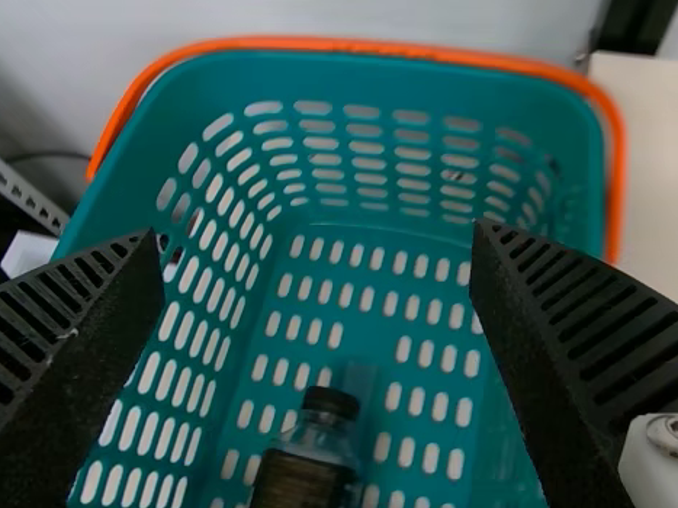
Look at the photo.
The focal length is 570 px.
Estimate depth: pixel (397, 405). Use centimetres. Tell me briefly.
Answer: The camera is separated from pixel (397, 405) by 43.8 cm.
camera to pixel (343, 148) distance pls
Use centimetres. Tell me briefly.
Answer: The range from the camera to pixel (343, 148) is 42.1 cm.
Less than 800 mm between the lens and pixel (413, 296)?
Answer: yes
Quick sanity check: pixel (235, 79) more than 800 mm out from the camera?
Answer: no
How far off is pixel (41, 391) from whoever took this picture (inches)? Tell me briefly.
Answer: From the lens, pixel (41, 391) is about 3.5 in away.
